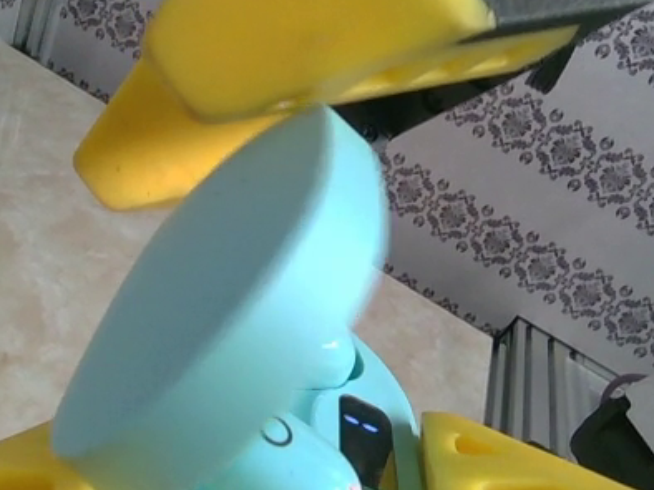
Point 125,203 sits 13.8 centimeters from the camera.
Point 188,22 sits 7.9 centimeters from the camera.
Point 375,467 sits 8.5 centimeters from the camera.
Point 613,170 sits 72.4 centimeters from the camera.
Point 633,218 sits 73.9 centimeters from the camera.
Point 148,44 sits 8.1 centimeters from the camera.
